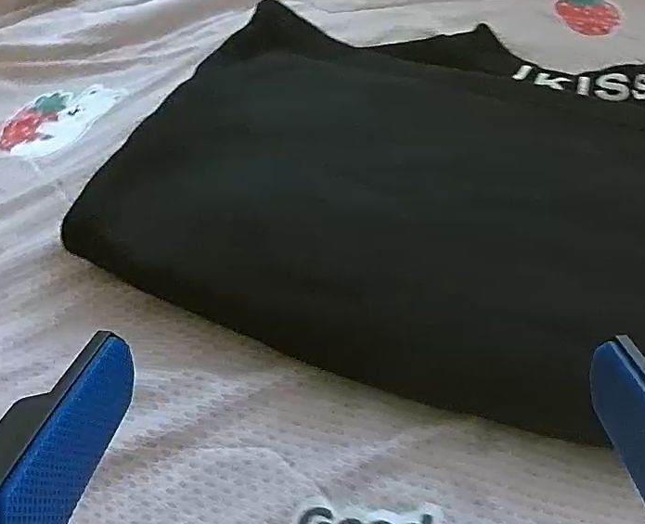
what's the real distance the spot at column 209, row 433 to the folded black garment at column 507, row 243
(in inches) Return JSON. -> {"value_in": 5.8}
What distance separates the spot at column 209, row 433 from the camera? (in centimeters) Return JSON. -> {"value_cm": 21.1}
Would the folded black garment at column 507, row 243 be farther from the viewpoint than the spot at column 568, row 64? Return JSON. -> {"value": false}
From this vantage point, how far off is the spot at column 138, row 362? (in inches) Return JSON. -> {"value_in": 9.2}
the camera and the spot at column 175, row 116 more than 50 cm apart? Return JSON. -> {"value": false}
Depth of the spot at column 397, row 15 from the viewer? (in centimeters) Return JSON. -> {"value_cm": 40.0}
